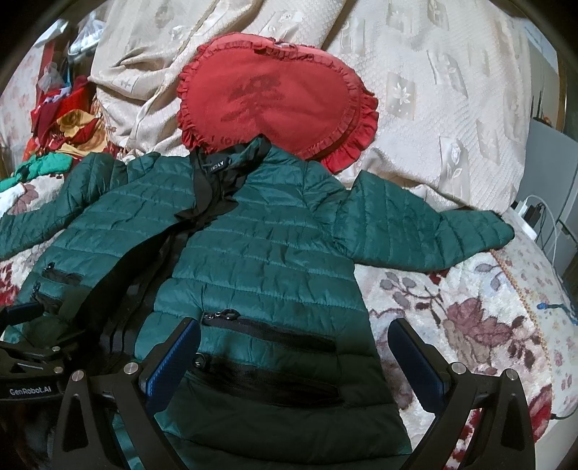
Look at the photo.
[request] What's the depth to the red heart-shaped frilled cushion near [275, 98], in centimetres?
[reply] Around 35.0 centimetres.
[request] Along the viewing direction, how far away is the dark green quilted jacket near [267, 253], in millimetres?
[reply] Estimated at 252 millimetres.
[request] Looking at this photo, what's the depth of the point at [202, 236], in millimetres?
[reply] I'd say 256 millimetres.
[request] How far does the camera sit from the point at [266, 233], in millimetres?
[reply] About 295 millimetres from the camera.
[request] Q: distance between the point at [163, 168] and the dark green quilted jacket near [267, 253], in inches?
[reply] Looks like 13.0 inches.
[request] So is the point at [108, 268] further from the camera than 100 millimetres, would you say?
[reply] yes
